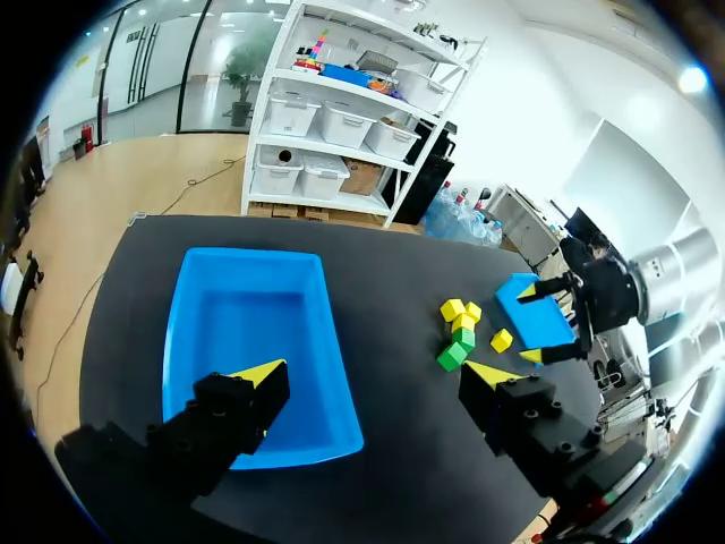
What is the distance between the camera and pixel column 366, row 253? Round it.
0.44m
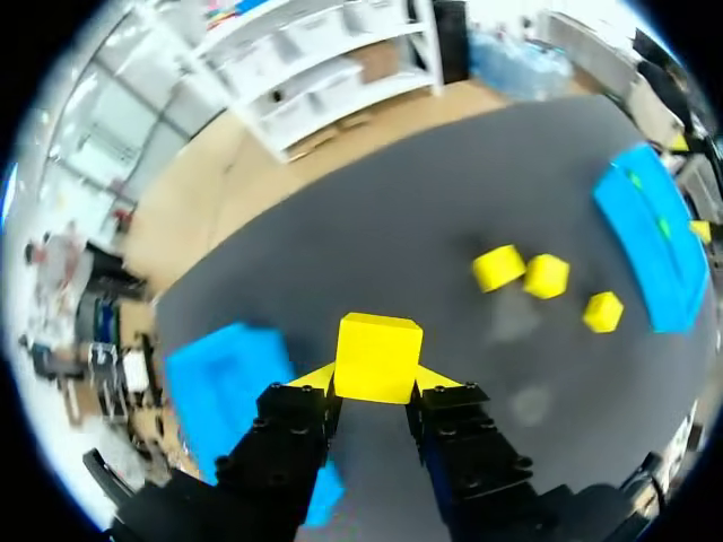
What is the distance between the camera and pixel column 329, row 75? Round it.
0.90m
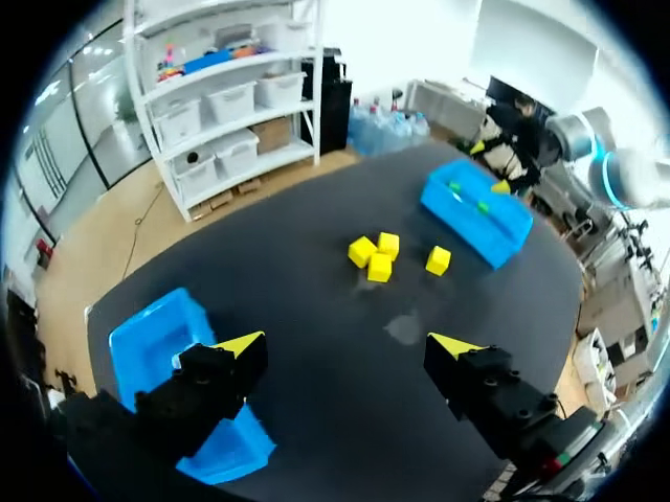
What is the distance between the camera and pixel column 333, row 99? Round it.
1.38m
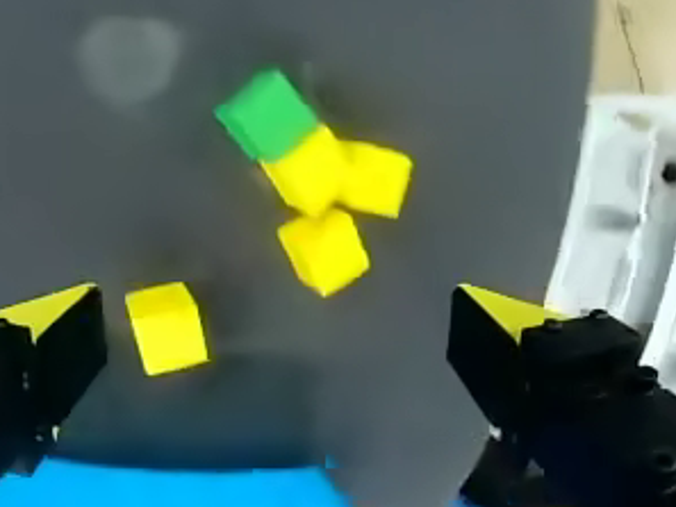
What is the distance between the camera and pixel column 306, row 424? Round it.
0.28m
